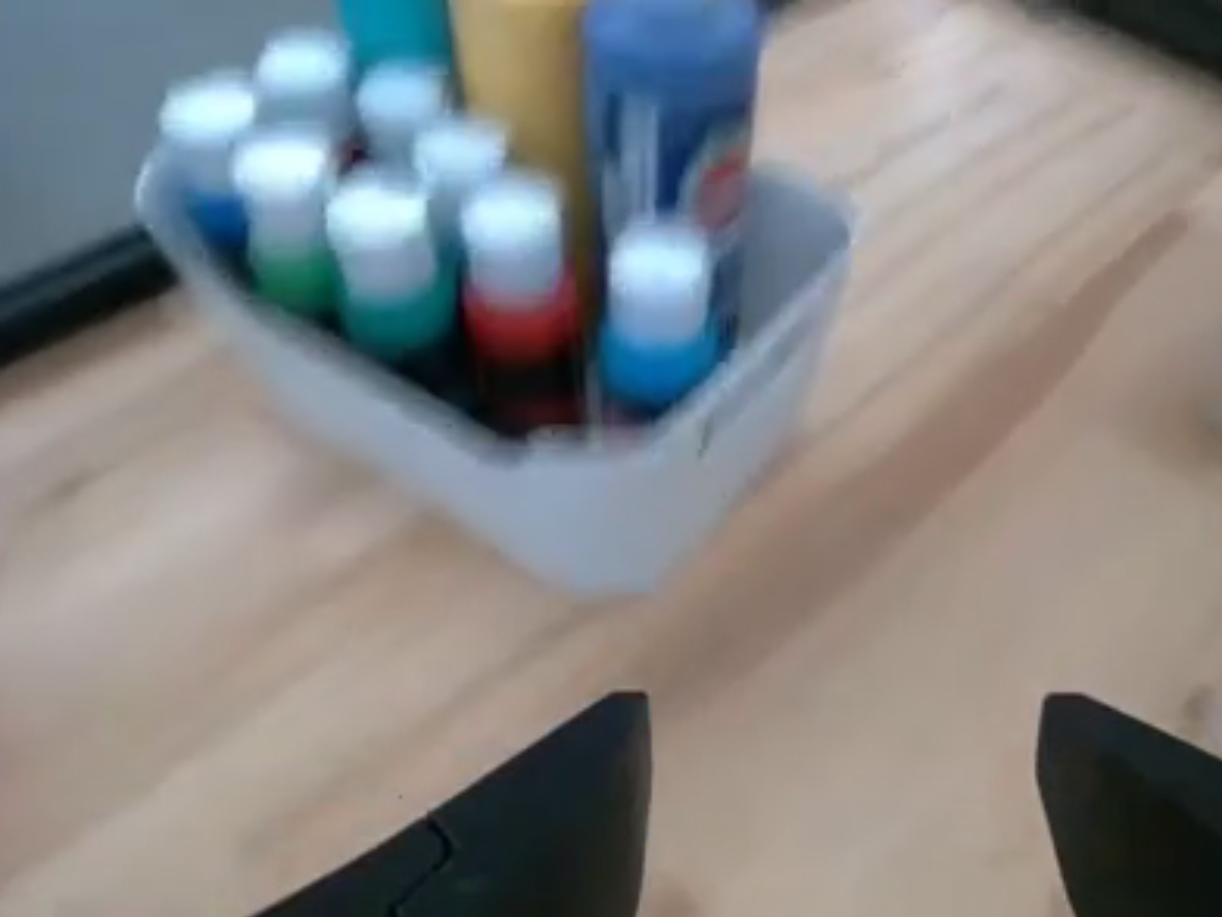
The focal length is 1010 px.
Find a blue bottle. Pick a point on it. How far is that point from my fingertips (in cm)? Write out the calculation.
Where the fingertips would meet: at (853, 747), depth ≈ 11.0 cm
Blue bottle: at (671, 48), depth ≈ 25.9 cm
Forward = object depth − fingertip depth = 25.9 − 11.0 = 14.9 cm
Right of the fingertips ≈ -3.3 cm
Down from the fingertips ≈ -15.3 cm
Total distance = √(forward² + right² + down²) = √(14.9² + (-3.3)² + (-15.3)²) = 21.6 cm
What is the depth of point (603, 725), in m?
0.10
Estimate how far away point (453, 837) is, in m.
0.07
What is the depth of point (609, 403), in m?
0.29
